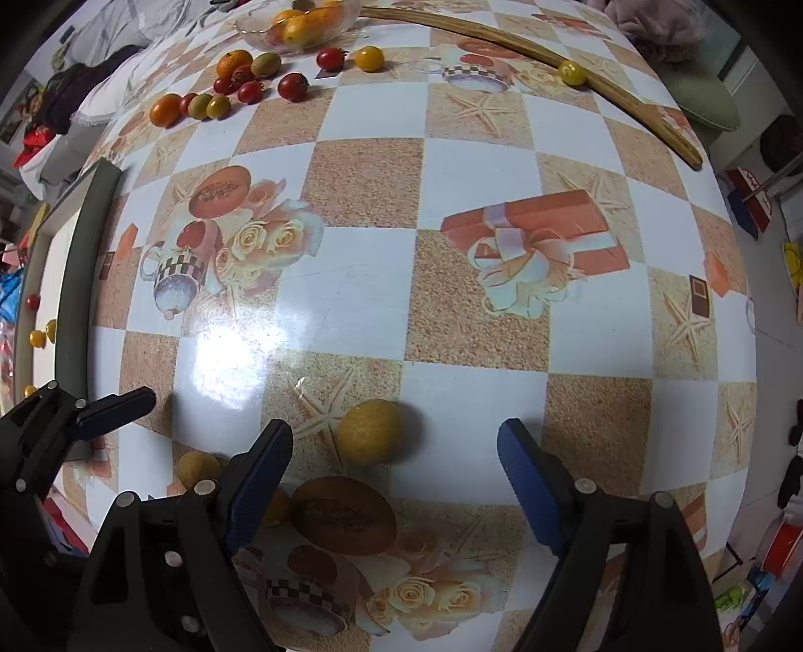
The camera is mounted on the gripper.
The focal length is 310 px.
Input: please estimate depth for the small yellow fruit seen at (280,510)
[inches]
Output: I'd estimate 4.6 inches.
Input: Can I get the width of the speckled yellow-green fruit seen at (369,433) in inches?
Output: Probably around 1.0 inches.
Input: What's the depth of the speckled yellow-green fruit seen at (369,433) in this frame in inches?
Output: Approximately 4.4 inches.
